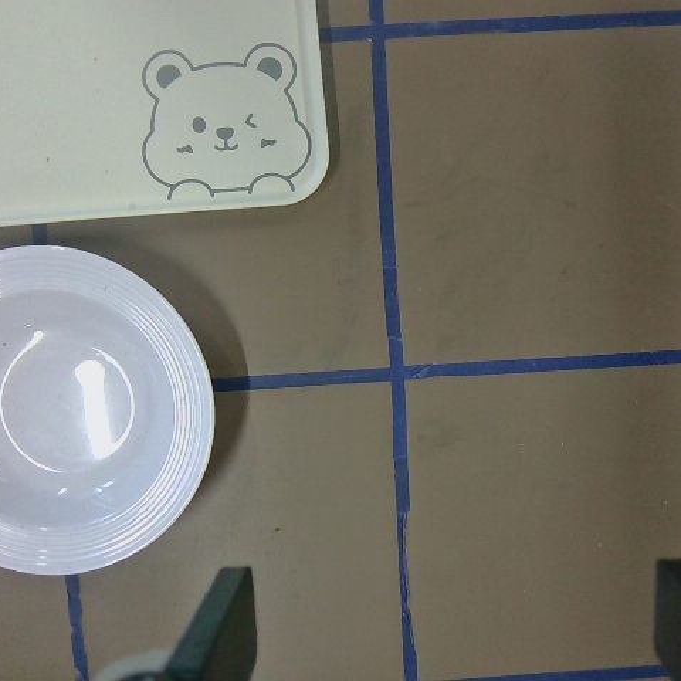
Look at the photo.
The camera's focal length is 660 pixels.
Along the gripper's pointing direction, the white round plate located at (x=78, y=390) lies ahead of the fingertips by 308 mm.
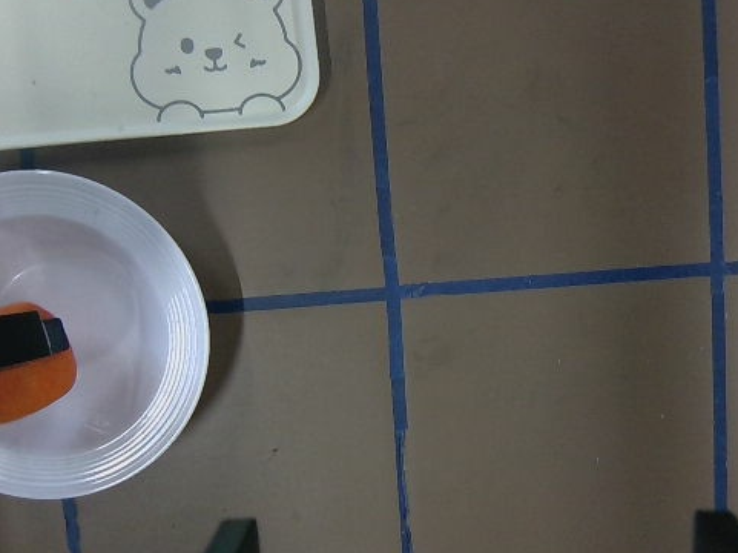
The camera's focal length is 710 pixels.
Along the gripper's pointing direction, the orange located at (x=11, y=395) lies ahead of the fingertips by 253 mm.
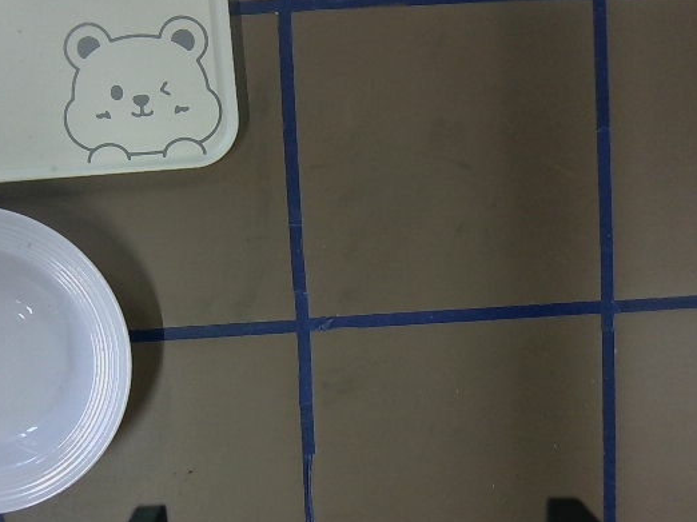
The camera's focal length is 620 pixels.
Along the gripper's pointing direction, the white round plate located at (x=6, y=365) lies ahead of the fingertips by 309 mm.
